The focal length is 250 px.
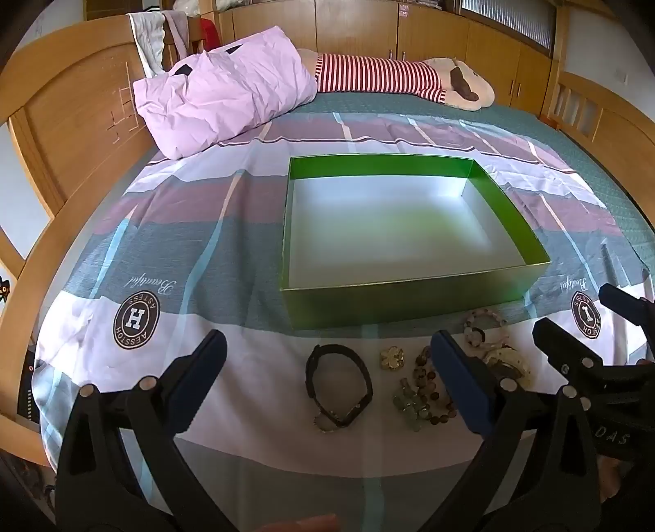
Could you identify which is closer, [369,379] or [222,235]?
[369,379]

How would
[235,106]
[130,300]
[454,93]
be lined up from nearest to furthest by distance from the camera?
[130,300] < [235,106] < [454,93]

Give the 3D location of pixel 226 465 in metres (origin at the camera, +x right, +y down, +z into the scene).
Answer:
(-0.086, 0.175, 0.149)

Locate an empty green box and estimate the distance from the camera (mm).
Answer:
(409, 300), 209 mm

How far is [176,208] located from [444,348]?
1.425 feet

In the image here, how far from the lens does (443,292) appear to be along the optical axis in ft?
0.669

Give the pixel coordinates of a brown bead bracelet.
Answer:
[427, 389]

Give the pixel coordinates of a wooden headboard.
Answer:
(69, 122)

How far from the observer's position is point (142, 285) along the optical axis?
27.0 centimetres

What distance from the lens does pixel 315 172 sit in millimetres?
329

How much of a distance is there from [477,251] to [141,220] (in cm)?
53.5

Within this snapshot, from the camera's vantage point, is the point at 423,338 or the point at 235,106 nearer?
the point at 423,338

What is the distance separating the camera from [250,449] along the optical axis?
0.161 m

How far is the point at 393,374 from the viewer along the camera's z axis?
20.6 cm

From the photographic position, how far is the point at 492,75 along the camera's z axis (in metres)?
0.876

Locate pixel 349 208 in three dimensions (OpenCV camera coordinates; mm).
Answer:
(31, -72, 348)

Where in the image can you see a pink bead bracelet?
[484,325]

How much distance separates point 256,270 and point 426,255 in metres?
0.205

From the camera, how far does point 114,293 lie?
26.0cm

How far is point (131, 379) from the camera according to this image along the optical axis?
0.624 feet

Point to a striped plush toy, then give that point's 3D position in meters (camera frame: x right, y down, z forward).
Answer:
(389, 75), at (0.245, -0.736, 0.783)

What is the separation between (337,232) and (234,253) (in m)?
0.133

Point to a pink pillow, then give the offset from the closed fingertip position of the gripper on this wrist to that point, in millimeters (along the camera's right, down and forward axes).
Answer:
(220, 94), offset (-263, -444, 352)
